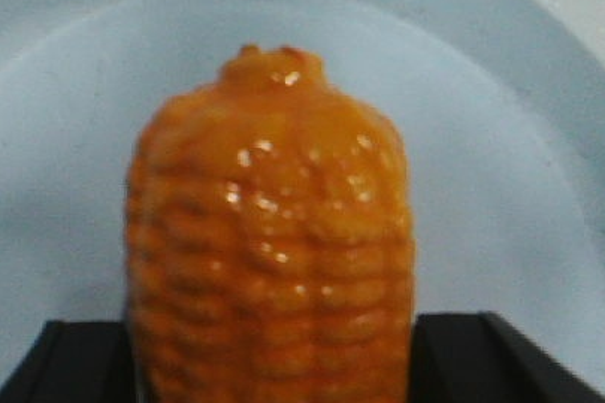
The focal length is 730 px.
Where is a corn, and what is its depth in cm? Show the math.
Pixel: (269, 242)
Edge pixels: (130, 297), (411, 297)
Span in the image = 411 − 130 = 281 px
True span ≈ 4.3 cm
Depth = focal length × true span / span in the image = 730 × 4.3 / 281 = 11.2 cm
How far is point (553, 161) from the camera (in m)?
0.164
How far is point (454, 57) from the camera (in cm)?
16.4
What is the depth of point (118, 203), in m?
0.156
